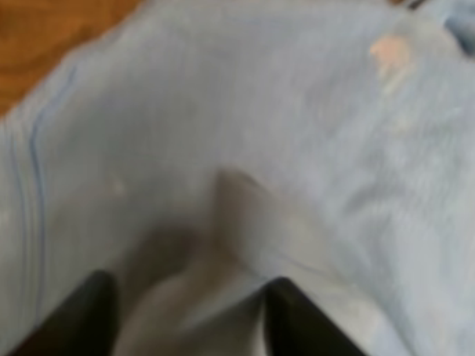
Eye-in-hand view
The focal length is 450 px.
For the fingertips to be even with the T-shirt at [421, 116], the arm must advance 8.8 cm.
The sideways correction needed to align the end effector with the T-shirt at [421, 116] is 8.9 cm right.
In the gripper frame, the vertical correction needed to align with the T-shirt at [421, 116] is 0.3 cm up.
